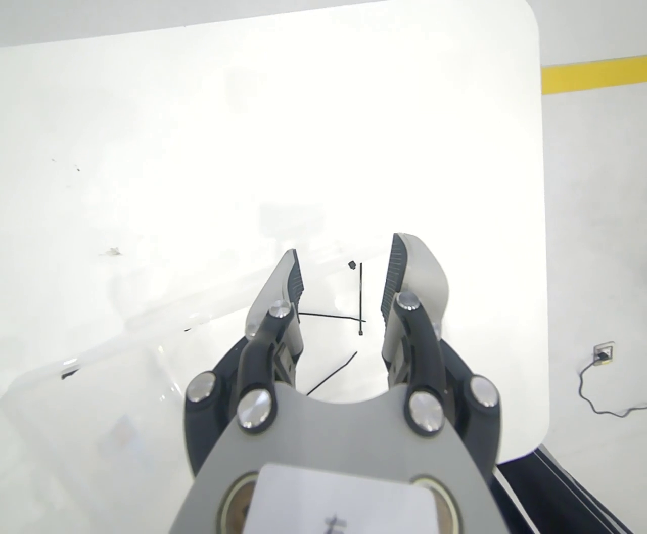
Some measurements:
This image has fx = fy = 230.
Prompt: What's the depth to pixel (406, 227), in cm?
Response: 25.5 centimeters

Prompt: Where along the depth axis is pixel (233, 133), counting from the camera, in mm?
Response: 220 millimeters

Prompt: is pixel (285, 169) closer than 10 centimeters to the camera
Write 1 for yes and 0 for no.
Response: 0

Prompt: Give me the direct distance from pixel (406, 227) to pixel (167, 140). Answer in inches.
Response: 10.0 inches

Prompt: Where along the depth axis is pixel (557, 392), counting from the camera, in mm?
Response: 1231 millimeters

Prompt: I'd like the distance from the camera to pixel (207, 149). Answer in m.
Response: 0.220 meters

